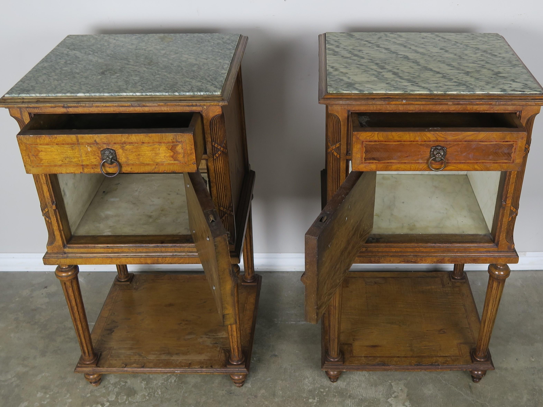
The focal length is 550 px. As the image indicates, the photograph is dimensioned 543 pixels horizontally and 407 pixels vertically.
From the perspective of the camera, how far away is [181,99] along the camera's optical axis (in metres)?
1.40

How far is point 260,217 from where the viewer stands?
7.69 feet

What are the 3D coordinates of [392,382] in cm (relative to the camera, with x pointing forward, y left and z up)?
(193, -43, -63)

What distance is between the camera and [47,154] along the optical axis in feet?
4.59

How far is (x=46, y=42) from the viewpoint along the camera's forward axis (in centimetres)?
197

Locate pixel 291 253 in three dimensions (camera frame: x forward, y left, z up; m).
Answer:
(2.45, -0.09, -0.23)

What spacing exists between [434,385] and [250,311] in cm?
73

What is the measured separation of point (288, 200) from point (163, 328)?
28.2 inches

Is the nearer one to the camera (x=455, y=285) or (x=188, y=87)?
(x=188, y=87)

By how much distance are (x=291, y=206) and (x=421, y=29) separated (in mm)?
858

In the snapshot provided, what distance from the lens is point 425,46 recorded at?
1684mm

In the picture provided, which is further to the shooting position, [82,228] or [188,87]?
[82,228]

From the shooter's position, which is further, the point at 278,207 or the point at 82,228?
the point at 278,207

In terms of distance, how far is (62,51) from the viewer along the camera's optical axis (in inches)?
67.3

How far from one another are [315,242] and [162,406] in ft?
3.35

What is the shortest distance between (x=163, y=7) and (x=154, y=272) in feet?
3.73

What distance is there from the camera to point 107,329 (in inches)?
83.6

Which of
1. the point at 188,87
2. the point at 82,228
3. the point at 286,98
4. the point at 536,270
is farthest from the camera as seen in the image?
the point at 536,270

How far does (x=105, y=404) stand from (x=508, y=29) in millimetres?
1895

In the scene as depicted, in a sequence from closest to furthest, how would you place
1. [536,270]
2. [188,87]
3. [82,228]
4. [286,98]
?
[188,87] → [82,228] → [286,98] → [536,270]

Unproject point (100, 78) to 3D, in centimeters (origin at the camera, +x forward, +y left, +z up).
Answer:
(151, 47, 34)

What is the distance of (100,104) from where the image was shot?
1.41m

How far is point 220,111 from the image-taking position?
142 centimetres
